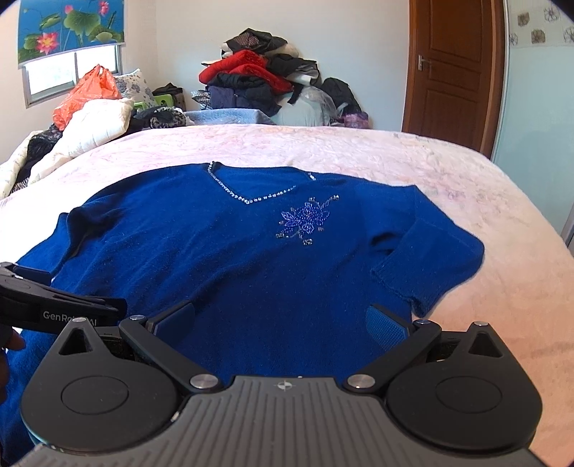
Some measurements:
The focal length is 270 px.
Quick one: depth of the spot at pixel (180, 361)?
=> About 6.4 centimeters.
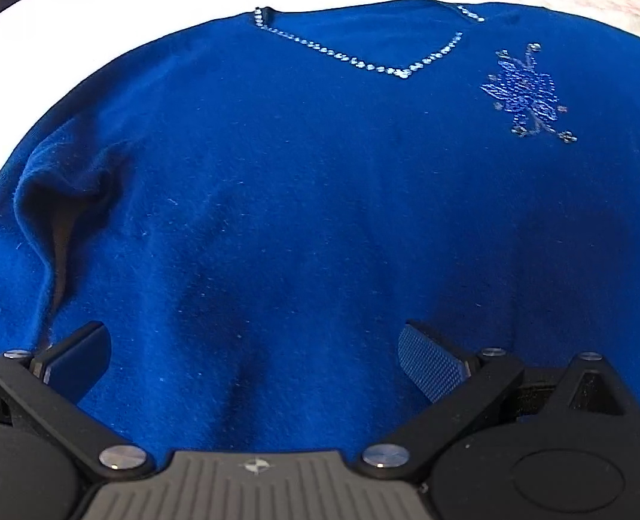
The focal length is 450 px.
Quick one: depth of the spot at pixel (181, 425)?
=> About 15.9 centimeters.
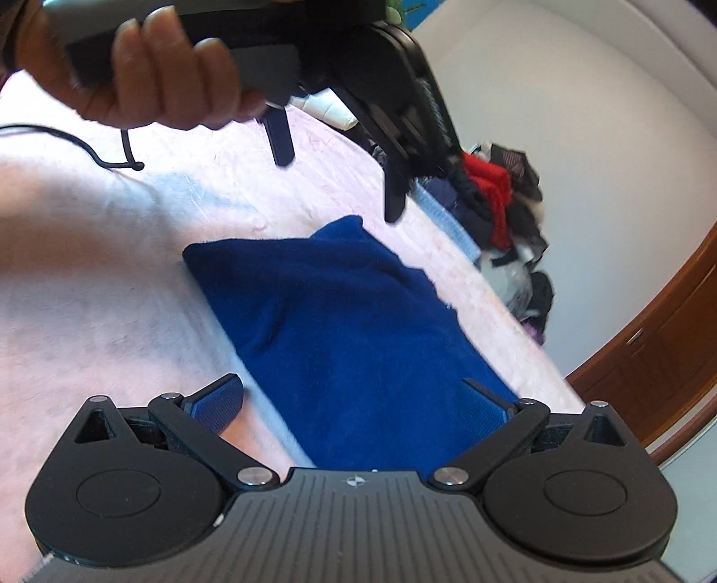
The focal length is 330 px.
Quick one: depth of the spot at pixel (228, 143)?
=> About 32.4 centimeters.
